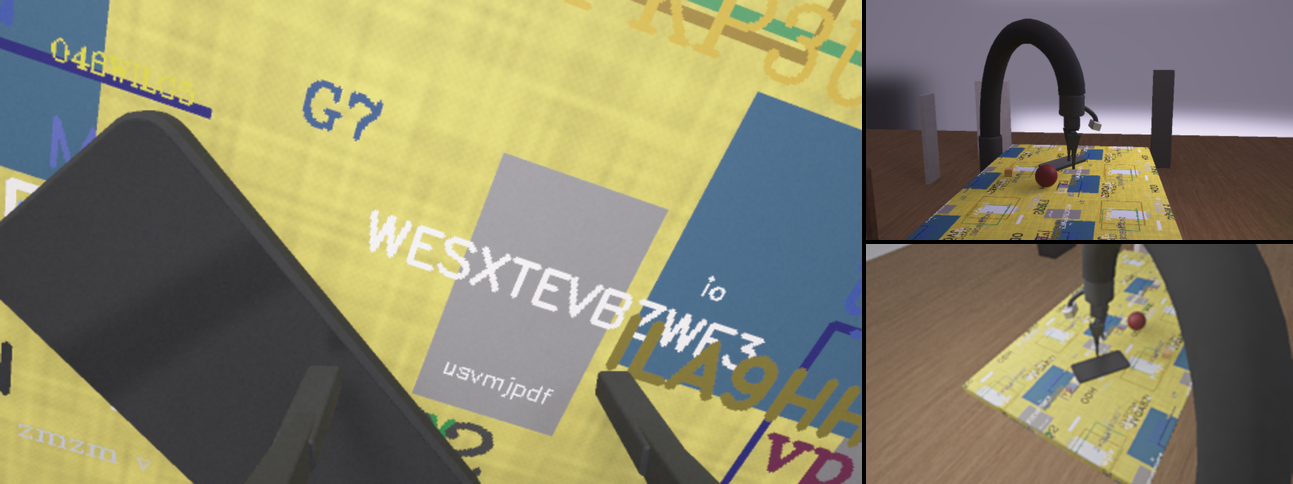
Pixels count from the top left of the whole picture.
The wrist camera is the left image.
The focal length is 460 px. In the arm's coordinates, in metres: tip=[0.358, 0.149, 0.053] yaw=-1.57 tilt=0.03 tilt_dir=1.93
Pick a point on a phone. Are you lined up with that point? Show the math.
Phone: at (200, 314)
Spot straight below the gripper: (465, 346)
Offset right in the image: about -0.070 m
Offset up in the image: about 0.012 m
Image right, in the arm's axes = (cos(yaw), sin(yaw)) = (cos(-1.57), sin(-1.57)) = (0.001, -1.000)
Image up, in the arm's axes = (-sin(yaw), cos(yaw)) = (1.000, 0.001)
Move = offset right * image right + offset up * image up = -0.070 * (0.001, -1.000) + 0.012 * (1.000, 0.001) = (0.012, 0.070) m
Goal = tip + move = (0.358, 0.149) + (0.012, 0.070) = (0.370, 0.219) m
Distance to move = sqrt(0.012^2 + 0.070^2) = 0.071 m
Lined up (within 0.02 m)? 0.071 >= 0.02, so no
